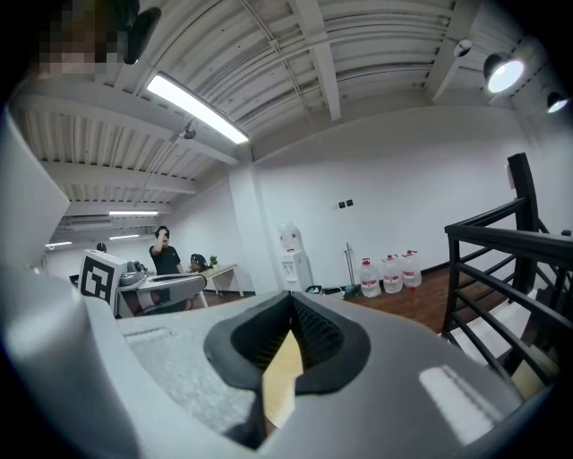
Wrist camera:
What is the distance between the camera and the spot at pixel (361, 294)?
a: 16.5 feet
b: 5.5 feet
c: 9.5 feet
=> b
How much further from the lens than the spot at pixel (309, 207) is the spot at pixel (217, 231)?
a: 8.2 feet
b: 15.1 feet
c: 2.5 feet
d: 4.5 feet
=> c
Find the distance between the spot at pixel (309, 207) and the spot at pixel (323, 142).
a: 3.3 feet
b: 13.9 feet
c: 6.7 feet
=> a
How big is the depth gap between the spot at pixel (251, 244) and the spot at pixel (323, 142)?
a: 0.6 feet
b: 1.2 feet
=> b
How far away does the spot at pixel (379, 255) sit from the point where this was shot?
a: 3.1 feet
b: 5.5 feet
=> b
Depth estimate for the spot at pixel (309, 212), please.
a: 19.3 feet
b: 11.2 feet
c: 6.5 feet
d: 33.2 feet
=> c
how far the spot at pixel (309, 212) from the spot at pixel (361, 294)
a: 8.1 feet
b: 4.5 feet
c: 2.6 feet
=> b
